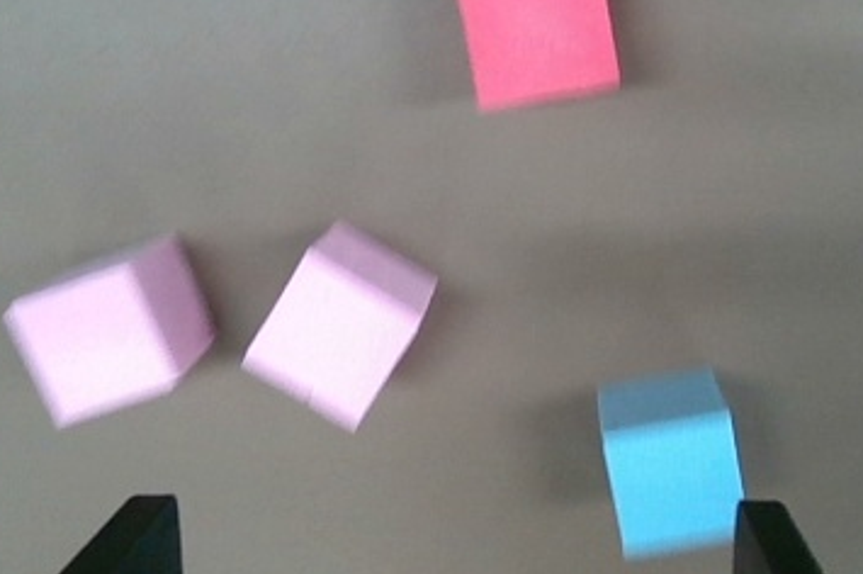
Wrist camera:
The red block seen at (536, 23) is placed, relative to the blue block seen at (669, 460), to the left in this shot.
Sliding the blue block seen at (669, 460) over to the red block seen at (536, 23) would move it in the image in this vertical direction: up.
